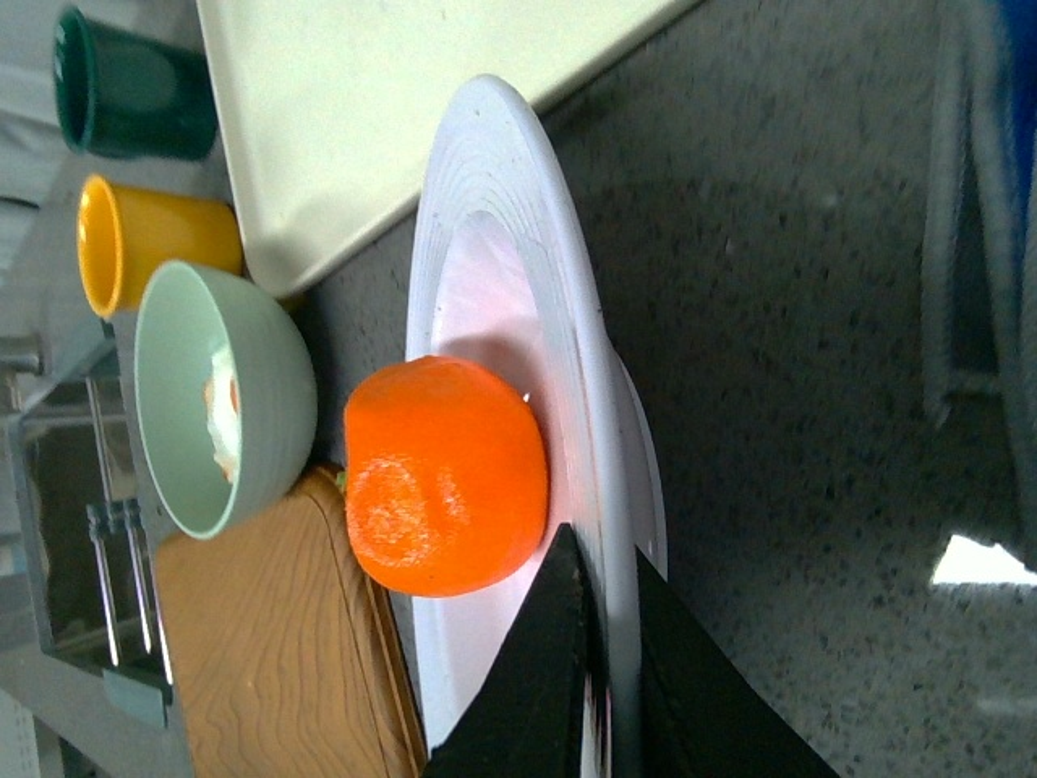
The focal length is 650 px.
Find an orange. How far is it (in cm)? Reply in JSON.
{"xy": [448, 475], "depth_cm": 14.3}
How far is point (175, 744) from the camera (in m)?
0.535
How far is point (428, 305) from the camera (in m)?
0.208
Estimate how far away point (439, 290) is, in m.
0.200
